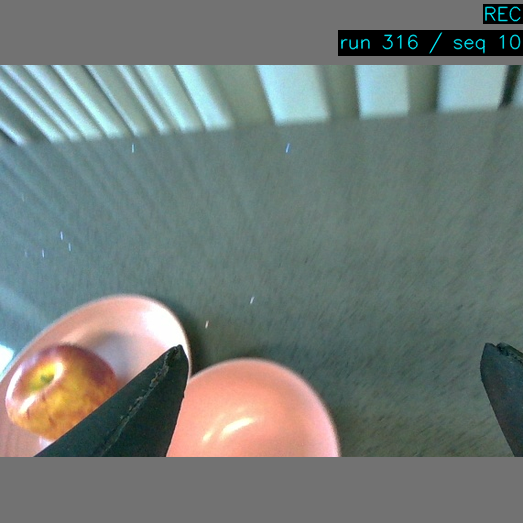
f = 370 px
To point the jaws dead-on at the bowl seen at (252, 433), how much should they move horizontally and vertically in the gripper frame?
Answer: Left: 4 cm; down: 18 cm
